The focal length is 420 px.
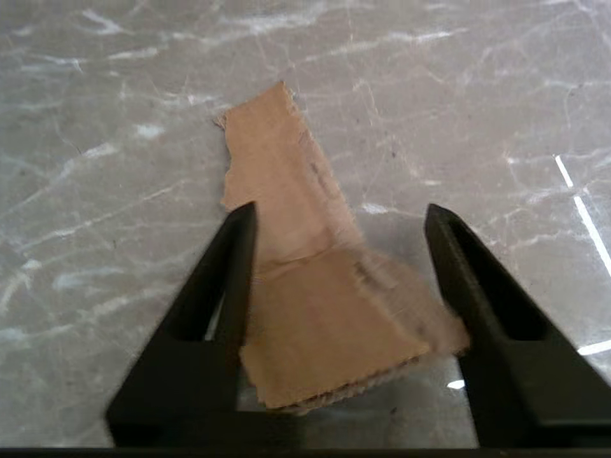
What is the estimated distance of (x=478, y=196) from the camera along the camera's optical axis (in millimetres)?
157

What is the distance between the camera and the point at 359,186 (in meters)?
0.160

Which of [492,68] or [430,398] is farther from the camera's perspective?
[492,68]

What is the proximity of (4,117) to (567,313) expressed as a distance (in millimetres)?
235

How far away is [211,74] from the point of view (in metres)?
0.181

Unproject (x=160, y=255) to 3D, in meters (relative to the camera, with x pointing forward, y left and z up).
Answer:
(0.153, 0.054, -0.010)

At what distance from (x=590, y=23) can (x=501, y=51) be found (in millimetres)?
44

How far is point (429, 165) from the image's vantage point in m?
0.163

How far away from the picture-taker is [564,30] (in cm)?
18.3

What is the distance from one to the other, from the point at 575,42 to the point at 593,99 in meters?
0.030

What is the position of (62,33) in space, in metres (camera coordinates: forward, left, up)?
(0.192, 0.113, 0.091)

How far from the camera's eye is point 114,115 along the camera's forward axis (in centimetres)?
17.5

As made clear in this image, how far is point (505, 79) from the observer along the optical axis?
175 mm

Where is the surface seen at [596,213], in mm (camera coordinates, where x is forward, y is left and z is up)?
(154, -109, 6)

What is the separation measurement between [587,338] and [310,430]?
0.098 metres

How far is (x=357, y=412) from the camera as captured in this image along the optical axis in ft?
0.440

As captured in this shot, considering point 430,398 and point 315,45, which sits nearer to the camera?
point 430,398

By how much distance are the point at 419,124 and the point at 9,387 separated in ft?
0.583

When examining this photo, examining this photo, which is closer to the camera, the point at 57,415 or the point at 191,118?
the point at 57,415

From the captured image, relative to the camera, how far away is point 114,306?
5.76 inches

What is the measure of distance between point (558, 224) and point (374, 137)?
77 mm
